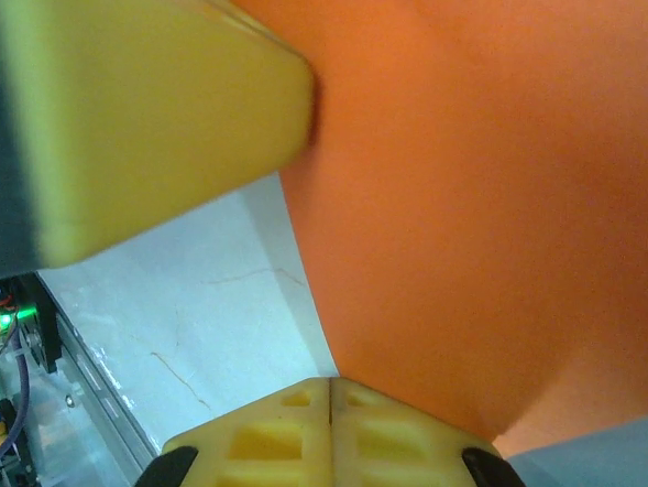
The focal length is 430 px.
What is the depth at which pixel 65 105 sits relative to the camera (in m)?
0.043

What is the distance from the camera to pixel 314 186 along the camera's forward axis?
8.2 centimetres

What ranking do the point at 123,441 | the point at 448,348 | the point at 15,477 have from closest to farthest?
the point at 448,348 → the point at 123,441 → the point at 15,477

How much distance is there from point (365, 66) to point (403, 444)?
0.062m

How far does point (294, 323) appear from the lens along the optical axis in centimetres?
10.0

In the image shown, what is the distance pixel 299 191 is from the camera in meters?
0.085

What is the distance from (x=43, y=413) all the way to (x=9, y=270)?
20.42 inches

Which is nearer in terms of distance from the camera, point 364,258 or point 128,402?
point 364,258

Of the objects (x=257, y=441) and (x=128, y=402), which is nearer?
(x=257, y=441)

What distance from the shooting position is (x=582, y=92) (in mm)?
49

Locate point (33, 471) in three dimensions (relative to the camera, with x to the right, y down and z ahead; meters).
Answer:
(-0.458, 0.358, 0.674)

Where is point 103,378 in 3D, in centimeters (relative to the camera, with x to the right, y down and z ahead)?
(-12.5, 7.7, 24.5)

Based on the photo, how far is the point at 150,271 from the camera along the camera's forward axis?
153 mm

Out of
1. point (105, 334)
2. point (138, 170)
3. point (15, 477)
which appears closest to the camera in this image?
point (138, 170)

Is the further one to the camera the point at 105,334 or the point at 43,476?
the point at 43,476

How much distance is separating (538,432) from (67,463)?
1.678 feet

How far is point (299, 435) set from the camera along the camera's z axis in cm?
7.0

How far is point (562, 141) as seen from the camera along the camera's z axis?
51 mm

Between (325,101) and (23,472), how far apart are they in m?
0.845

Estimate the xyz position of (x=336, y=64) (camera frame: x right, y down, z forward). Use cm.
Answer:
(0.2, -2.9, 7.0)

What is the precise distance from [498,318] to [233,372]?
0.087m

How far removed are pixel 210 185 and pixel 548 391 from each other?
5.6 centimetres

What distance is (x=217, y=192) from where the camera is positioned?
60 millimetres
